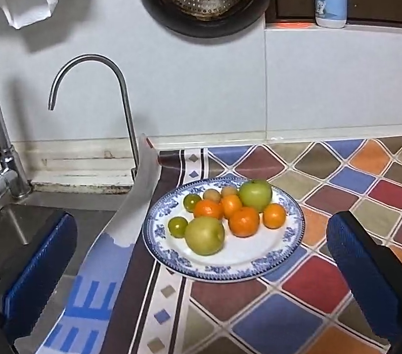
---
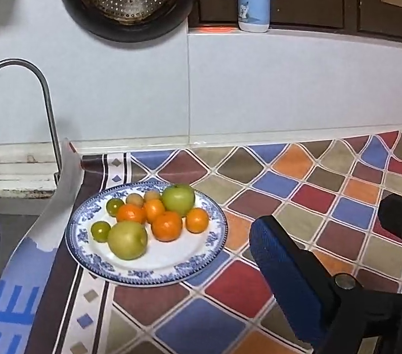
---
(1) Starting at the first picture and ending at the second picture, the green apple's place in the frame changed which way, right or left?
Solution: Left
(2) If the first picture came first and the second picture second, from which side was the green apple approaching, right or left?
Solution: Right
